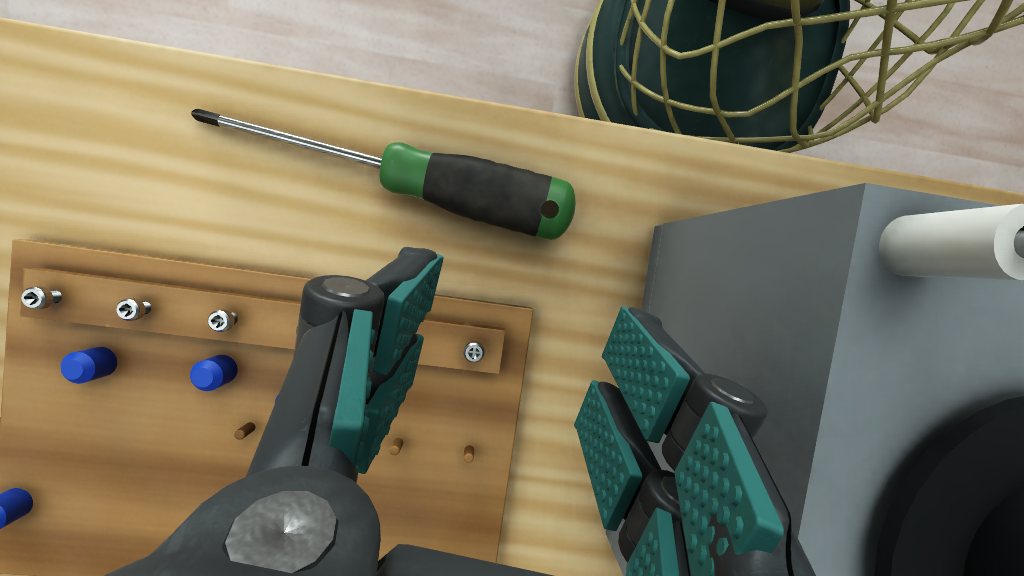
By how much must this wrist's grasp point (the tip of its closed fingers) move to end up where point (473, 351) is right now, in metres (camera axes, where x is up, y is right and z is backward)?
(-0.008, -0.021, -0.082)

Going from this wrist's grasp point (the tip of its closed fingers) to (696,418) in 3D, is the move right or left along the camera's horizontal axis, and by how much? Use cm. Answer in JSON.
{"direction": "right", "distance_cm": 4.1}

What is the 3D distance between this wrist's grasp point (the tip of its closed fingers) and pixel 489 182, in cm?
10.4

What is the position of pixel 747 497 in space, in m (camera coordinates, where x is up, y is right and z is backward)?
(-0.031, 0.034, -0.058)

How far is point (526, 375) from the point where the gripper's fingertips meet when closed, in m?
0.11

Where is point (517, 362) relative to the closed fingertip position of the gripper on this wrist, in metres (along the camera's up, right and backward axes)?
(-0.017, 0.003, -0.099)

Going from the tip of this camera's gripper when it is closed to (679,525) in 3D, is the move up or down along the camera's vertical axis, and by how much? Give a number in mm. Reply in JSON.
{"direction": "down", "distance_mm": 29}

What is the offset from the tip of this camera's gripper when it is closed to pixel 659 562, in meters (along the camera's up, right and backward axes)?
(-0.030, 0.029, 0.046)

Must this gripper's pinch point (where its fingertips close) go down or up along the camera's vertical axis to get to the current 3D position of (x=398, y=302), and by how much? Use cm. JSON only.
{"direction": "up", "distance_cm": 2.2}

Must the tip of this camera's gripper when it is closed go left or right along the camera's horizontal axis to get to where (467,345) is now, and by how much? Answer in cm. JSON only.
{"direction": "left", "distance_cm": 2.3}

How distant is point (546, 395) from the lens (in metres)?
0.24

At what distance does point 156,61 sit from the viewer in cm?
20.9

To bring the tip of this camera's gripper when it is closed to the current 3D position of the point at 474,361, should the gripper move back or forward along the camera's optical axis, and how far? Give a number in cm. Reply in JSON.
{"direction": "forward", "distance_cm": 7.9}

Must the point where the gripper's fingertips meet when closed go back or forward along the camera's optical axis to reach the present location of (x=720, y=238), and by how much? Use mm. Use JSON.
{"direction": "forward", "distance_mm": 39}

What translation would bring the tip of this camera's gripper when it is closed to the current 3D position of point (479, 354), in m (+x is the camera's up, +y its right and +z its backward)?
(-0.009, -0.017, -0.080)

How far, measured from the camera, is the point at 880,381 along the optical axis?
0.11m

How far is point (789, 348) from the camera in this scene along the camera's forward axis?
12.2 cm
